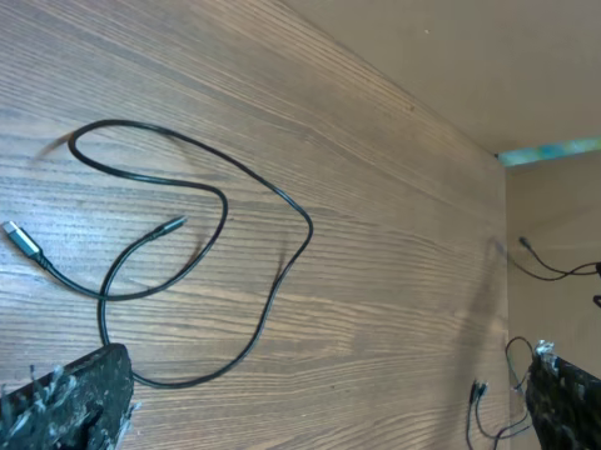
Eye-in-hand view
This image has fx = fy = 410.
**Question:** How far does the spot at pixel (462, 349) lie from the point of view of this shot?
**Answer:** Approx. 75.4cm

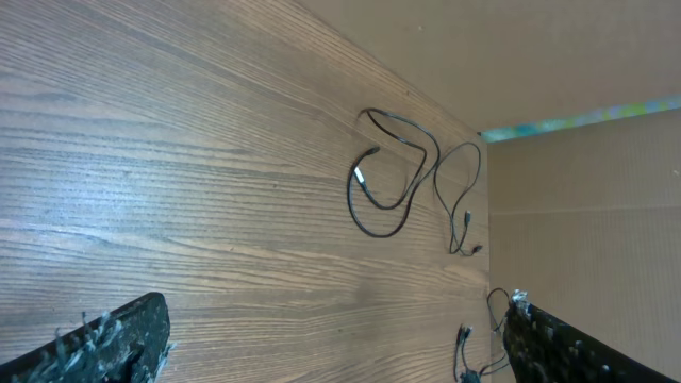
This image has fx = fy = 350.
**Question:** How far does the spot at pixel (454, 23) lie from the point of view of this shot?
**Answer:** Approx. 56.1cm

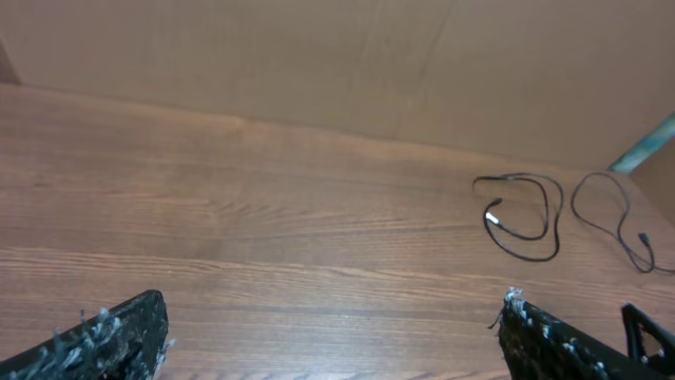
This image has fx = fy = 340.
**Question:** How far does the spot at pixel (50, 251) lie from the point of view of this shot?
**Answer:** Approx. 48.7cm

